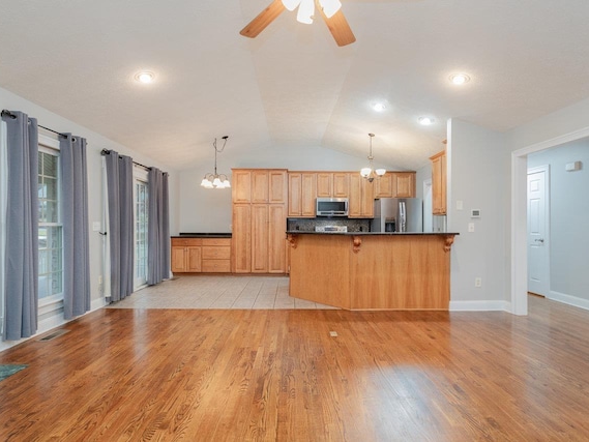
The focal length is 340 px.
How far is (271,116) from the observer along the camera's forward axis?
5.80 metres

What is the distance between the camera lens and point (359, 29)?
3.06 metres

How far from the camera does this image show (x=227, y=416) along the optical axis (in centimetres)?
199

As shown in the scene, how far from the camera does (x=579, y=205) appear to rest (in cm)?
490

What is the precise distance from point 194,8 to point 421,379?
332 cm

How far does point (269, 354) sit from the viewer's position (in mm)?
2965

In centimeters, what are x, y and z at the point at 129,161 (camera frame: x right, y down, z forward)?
(-258, -93, 526)

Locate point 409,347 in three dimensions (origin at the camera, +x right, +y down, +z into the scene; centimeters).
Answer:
(106, 117, 318)

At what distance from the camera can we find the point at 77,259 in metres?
3.93

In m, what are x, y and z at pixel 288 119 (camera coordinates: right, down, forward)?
(-0.11, -1.78, 5.97)

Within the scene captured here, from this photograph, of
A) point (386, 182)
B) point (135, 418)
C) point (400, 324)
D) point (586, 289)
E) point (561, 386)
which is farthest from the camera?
point (386, 182)

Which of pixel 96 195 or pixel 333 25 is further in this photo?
pixel 96 195

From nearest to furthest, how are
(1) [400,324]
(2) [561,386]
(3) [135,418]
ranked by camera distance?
(3) [135,418], (2) [561,386], (1) [400,324]

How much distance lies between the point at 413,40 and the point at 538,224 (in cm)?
412

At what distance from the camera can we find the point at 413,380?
2483 millimetres

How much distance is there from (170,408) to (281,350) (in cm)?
119

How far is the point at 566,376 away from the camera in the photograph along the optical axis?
258 centimetres

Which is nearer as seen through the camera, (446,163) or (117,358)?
(117,358)

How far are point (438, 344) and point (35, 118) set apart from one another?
178 inches

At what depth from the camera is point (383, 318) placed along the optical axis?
13.7 ft

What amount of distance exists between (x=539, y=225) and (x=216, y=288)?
545 centimetres

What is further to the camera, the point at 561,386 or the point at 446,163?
the point at 446,163

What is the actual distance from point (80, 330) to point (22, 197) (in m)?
1.52
